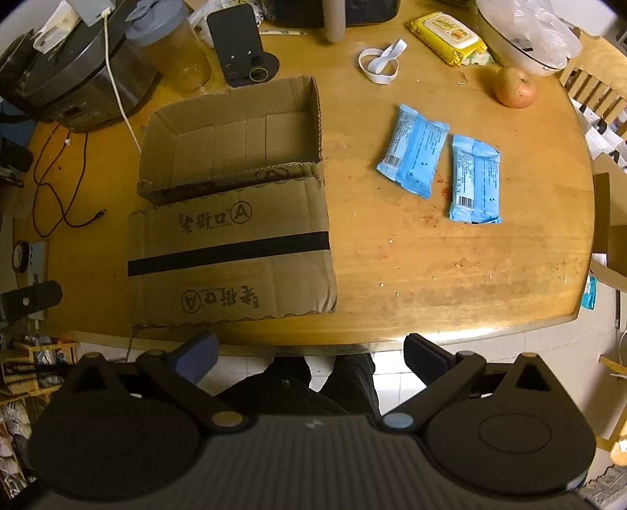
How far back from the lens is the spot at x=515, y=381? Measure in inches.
~2.4 in.
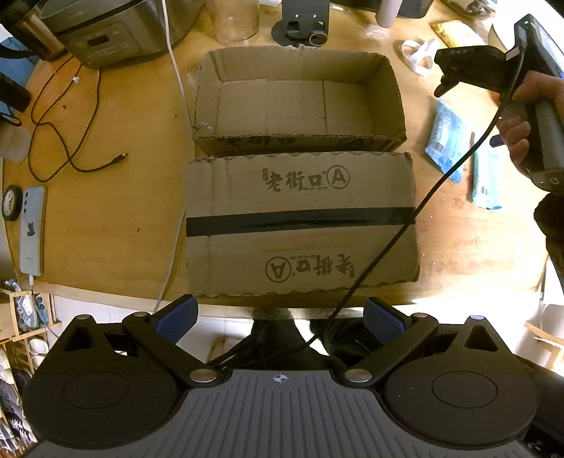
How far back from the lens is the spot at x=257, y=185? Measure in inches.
~9.2 in.
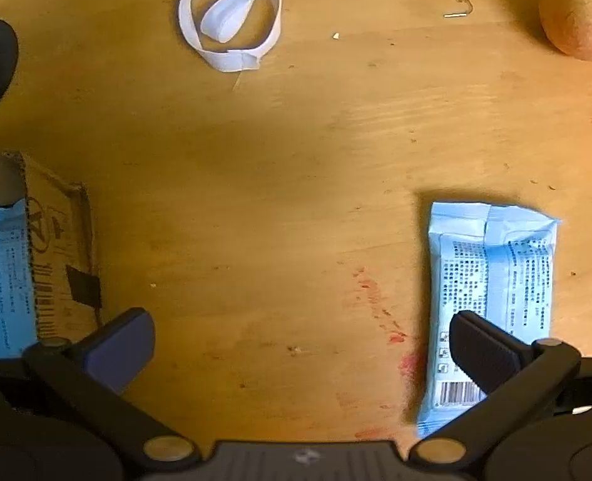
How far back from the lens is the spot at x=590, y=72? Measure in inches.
~10.1 in.
